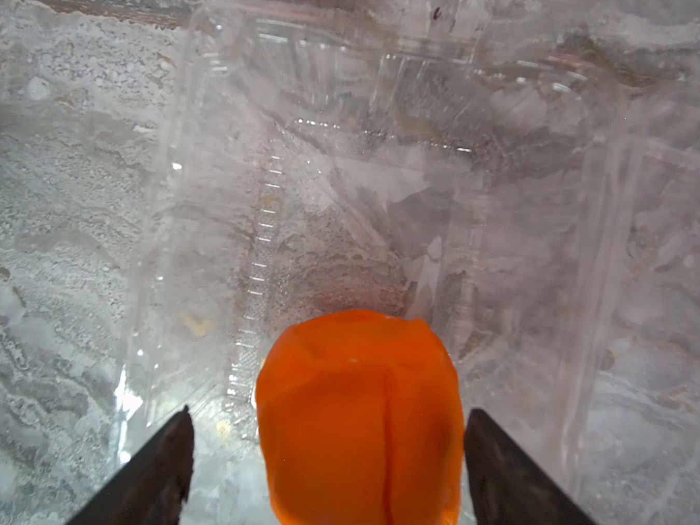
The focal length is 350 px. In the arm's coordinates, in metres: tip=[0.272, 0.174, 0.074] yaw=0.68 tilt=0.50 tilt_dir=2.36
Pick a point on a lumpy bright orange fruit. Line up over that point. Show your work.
Lumpy bright orange fruit: pixel (356, 395)
Where the gripper would land: (325, 429)
Offset right in the picture: about 0.008 m
Offset up in the picture: about 0.008 m
Picture right, in the arm's axes = (cos(yaw), sin(yaw)) = (cos(0.68), sin(0.68)) = (0.778, 0.629)
Picture up, in the arm's axes = (-sin(yaw), cos(yaw)) = (-0.629, 0.778)
Move = offset right * picture right + offset up * picture up = 0.008 * (0.778, 0.629) + 0.008 * (-0.629, 0.778) = (0.001, 0.011) m
New position = tip + move = (0.272, 0.174) + (0.001, 0.011) = (0.273, 0.185) m
Length of the move = sqrt(0.001^2 + 0.011^2) = 0.011 m
Already lined up (within 0.02 m)? 0.011 < 0.02, so yes
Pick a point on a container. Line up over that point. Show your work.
Container: pixel (383, 172)
Where the gripper would land: (325, 429)
Offset right in the picture: about 0.022 m
Offset up in the picture: about 0.078 m
Picture right, in the arm's axes = (cos(yaw), sin(yaw)) = (cos(0.68), sin(0.68)) = (0.778, 0.629)
Picture up, in the arm's axes = (-sin(yaw), cos(yaw)) = (-0.629, 0.778)
Move = offset right * picture right + offset up * picture up = 0.022 * (0.778, 0.629) + 0.078 * (-0.629, 0.778) = (-0.032, 0.075) m
New position = tip + move = (0.272, 0.174) + (-0.032, 0.075) = (0.240, 0.249) m
Length of the move = sqrt((-0.032)^2 + 0.075^2) = 0.082 m
Already lined up (within 0.02 m)? 0.082 >= 0.02, so no
